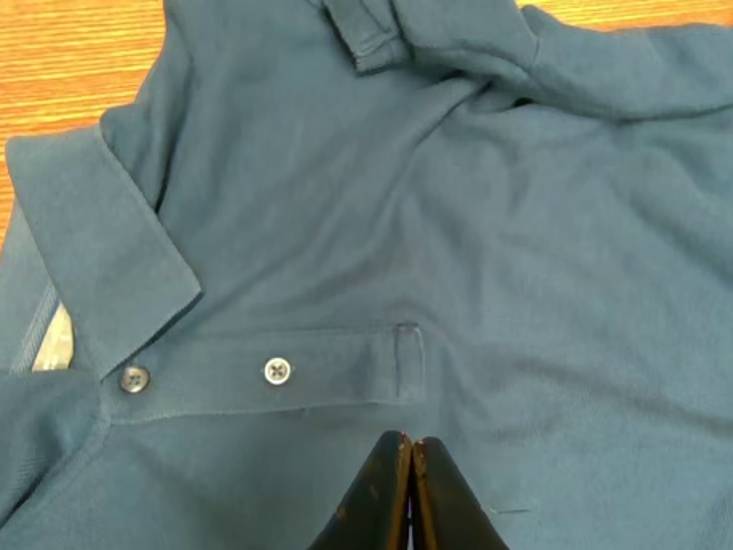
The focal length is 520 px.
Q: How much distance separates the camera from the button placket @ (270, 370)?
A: 24.3 cm
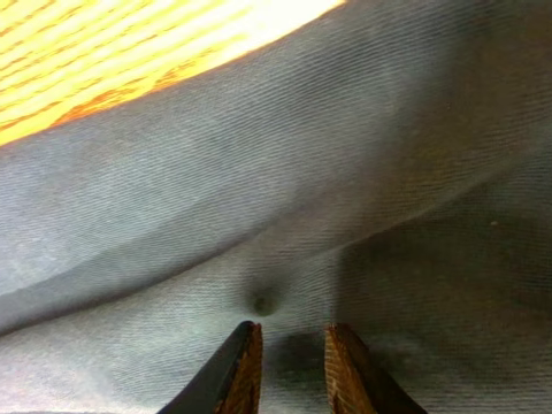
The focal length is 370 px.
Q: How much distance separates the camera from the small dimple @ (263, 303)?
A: 10.9 cm
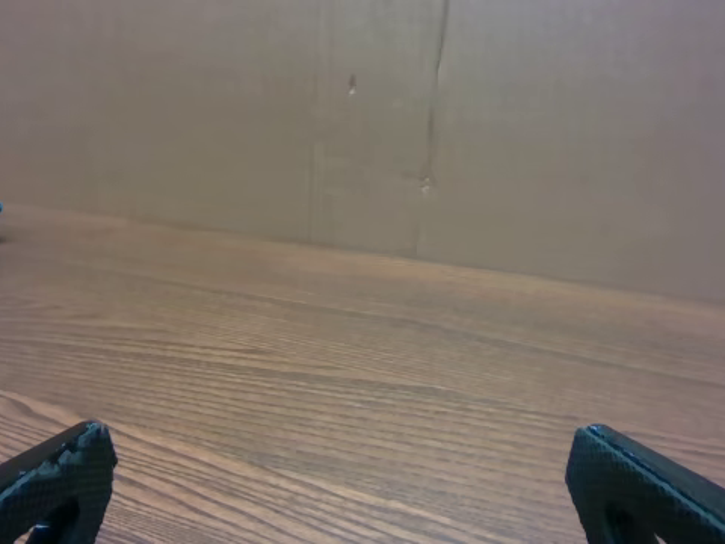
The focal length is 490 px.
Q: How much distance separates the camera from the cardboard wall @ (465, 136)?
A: 57.0 cm
